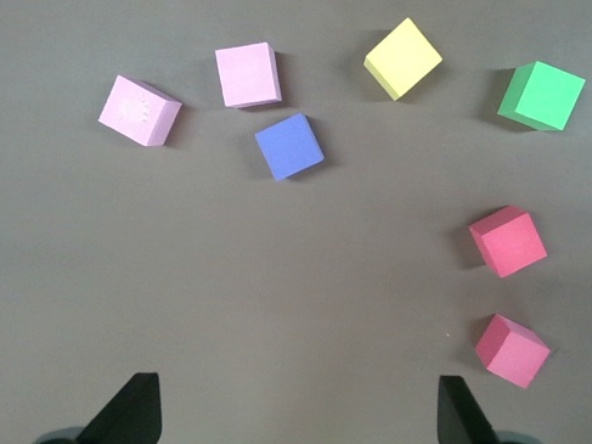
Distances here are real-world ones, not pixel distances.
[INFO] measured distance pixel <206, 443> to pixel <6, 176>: 465 mm
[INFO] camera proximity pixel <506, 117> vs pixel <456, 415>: pixel <456, 415>
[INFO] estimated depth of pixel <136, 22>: 601 mm
